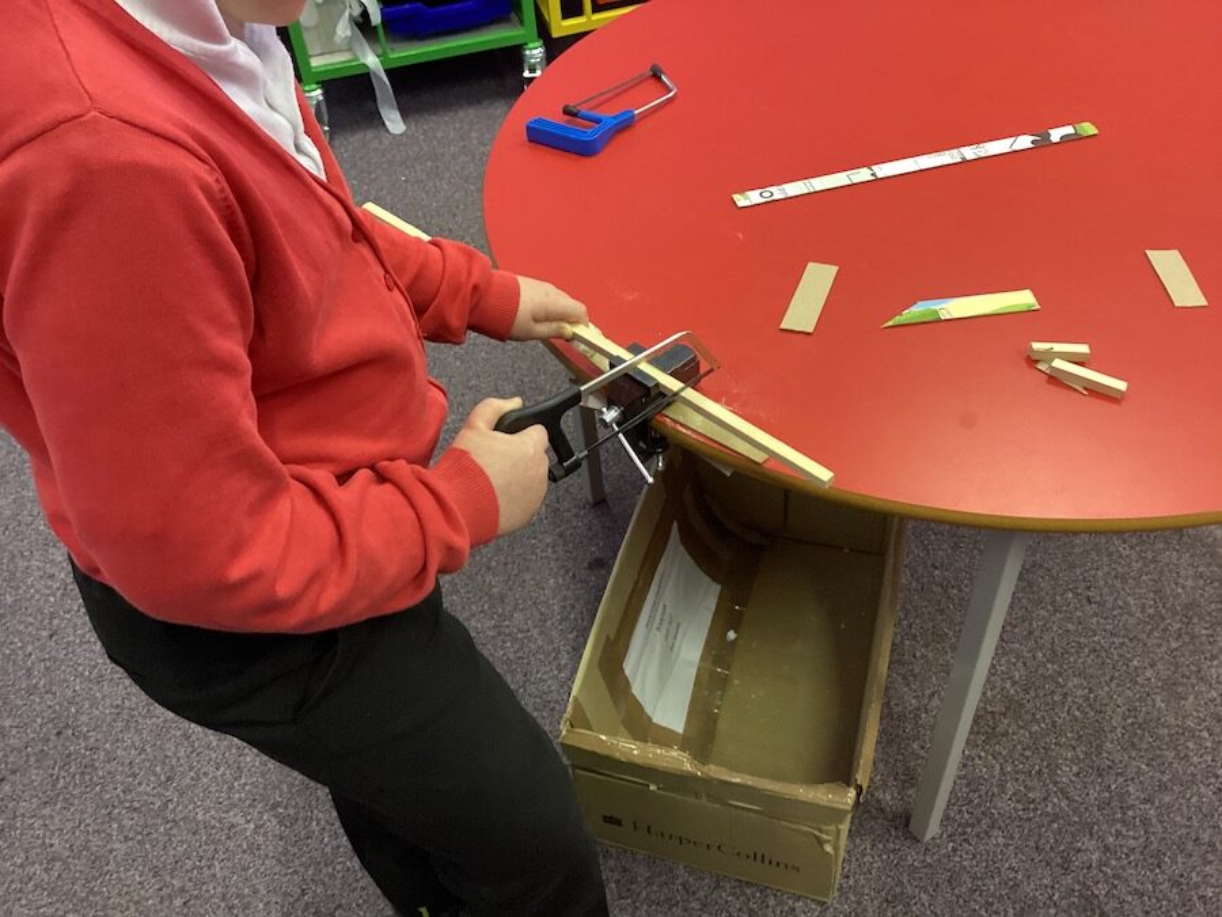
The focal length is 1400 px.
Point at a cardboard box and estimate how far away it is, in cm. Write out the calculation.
Pixel: (736, 677)
Edge pixels: (708, 868), (765, 485)
Size in the image = √((765 − 708)² + (868 − 485)²) = 387 px
Actual size ≈ 36.5 cm
Depth = focal length × actual size / size in the image = 1400 × 36.5 / 387 = 132.0 cm
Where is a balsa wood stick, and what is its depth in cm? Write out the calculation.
Pixel: (708, 406)
Edge pixels: (572, 328), (830, 482)
Size in the image = √((830 − 572)² + (482 − 328)²) = 300 px
Actual size ≈ 20.2 cm
Depth = focal length × actual size / size in the image = 1400 × 20.2 / 300 = 94.3 cm
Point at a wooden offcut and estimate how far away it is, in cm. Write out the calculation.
Pixel: (1088, 378)
Edge pixels: (1048, 364), (1127, 390)
Size in the image = √((1127 − 1048)² + (390 − 364)²) = 83 px
Actual size ≈ 5.6 cm
Depth = focal length × actual size / size in the image = 1400 × 5.6 / 83 = 94.5 cm
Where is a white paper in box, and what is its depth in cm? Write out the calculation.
Pixel: (670, 635)
Edge pixels: (659, 724), (678, 529)
Size in the image = √((678 − 659)² + (724 − 529)²) = 196 px
Actual size ≈ 19.0 cm
Depth = focal length × actual size / size in the image = 1400 × 19.0 / 196 = 135.7 cm
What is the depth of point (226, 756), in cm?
137.6
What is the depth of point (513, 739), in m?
0.95
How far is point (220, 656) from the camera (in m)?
0.89
